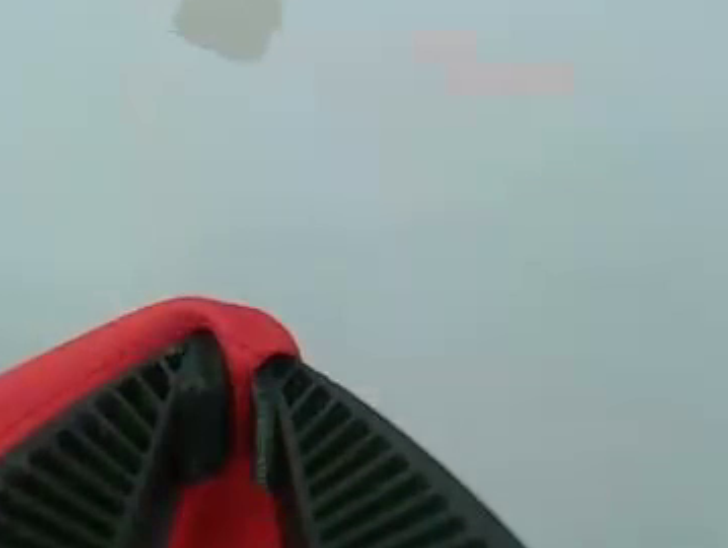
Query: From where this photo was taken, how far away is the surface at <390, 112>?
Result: About 21.5 in.
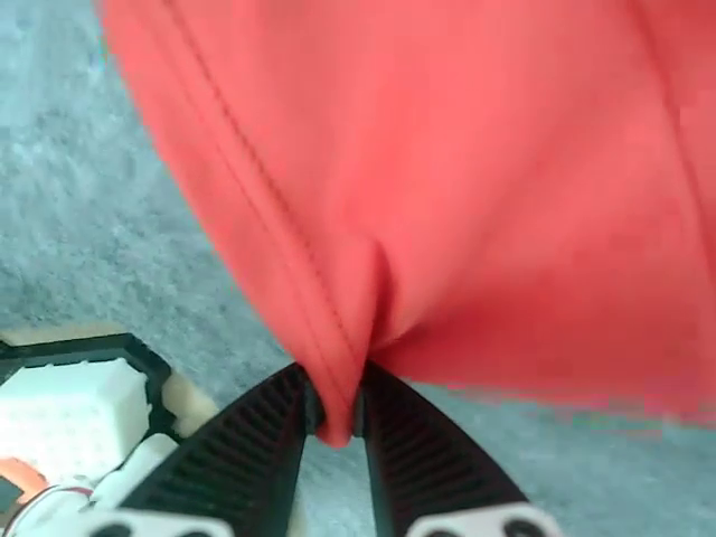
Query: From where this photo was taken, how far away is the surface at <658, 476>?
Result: About 5.2 in.
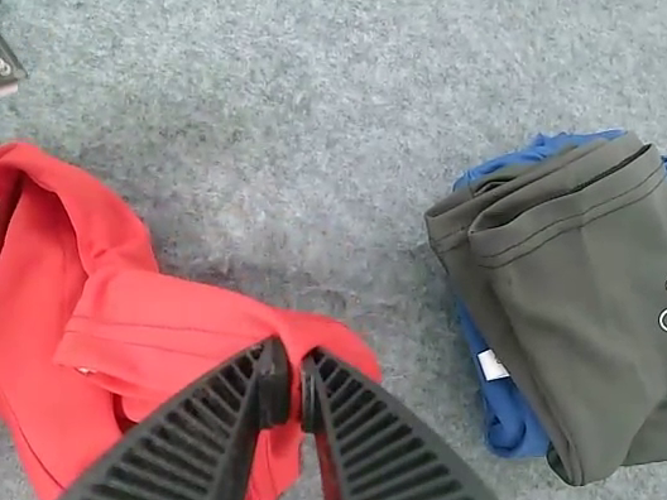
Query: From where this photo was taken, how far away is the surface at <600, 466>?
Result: About 10.4 in.
